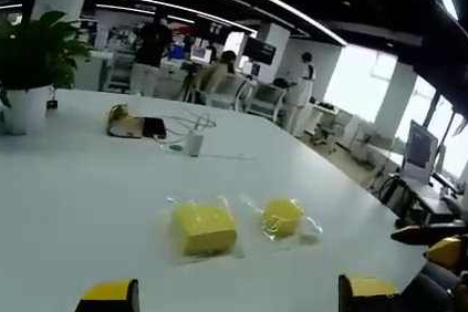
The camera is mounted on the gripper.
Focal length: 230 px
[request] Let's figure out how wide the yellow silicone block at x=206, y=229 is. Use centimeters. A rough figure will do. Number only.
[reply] 9
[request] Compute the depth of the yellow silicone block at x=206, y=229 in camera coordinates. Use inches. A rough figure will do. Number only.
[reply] 13
